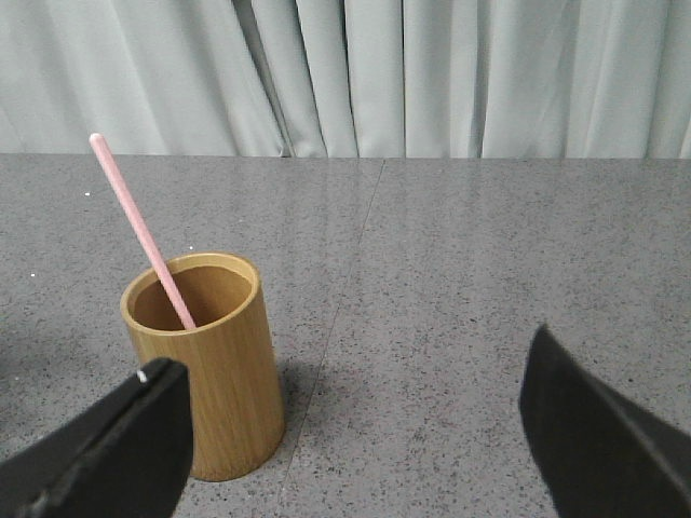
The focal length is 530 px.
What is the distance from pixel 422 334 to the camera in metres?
0.463

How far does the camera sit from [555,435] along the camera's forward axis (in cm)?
9.9

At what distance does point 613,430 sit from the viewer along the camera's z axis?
8.1 cm

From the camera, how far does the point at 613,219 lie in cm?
59.8

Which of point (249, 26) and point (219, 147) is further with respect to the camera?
point (219, 147)

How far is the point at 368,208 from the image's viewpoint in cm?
66.0

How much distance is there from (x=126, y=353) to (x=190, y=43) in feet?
1.558

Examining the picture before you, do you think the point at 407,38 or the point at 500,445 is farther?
the point at 407,38

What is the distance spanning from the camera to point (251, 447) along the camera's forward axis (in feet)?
1.146

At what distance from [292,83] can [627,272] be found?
0.489m

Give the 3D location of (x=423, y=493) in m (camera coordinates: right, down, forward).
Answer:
(0.052, 0.156, 0.338)

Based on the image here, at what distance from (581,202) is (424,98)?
248 mm

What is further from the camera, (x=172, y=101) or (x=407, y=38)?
(x=172, y=101)

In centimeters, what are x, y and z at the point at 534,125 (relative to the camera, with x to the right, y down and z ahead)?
(26.4, -16.6, 73.3)

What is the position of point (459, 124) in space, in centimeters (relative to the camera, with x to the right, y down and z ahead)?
(16.6, -17.3, 75.4)

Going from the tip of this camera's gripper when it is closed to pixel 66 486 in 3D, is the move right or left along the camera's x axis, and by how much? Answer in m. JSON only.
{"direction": "left", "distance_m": 0.039}

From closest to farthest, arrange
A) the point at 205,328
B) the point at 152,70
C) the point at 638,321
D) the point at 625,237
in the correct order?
1. the point at 205,328
2. the point at 638,321
3. the point at 625,237
4. the point at 152,70

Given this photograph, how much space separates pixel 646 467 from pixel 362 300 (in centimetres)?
43.8

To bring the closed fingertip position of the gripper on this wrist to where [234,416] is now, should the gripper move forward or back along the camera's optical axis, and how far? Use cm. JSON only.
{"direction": "forward", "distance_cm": 21.4}

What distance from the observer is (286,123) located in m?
0.792

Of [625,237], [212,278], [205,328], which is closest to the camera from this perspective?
[205,328]

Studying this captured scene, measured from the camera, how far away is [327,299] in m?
0.514

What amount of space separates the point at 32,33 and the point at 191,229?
425mm

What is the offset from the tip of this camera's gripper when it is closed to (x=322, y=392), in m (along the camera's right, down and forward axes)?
(-0.018, 0.081, 0.298)

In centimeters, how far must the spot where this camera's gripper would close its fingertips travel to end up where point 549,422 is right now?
3.9

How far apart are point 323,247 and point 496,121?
321 millimetres

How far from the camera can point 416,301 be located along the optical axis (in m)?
0.501
